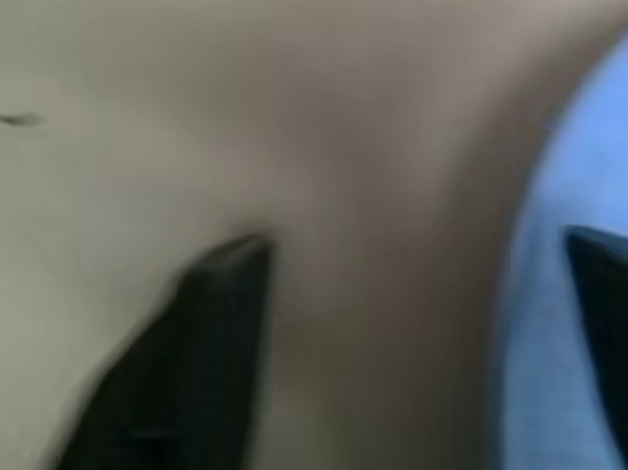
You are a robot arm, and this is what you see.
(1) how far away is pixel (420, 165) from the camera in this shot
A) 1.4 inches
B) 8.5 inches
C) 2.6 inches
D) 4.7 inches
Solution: D)
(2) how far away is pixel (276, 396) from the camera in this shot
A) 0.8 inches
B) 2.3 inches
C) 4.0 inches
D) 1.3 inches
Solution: C)
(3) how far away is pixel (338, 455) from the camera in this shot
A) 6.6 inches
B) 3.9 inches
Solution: B)
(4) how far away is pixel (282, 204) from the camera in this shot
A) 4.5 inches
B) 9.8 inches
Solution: A)
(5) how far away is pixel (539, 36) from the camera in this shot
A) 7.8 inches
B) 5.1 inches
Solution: B)
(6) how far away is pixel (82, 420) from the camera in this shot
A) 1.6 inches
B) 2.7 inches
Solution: B)
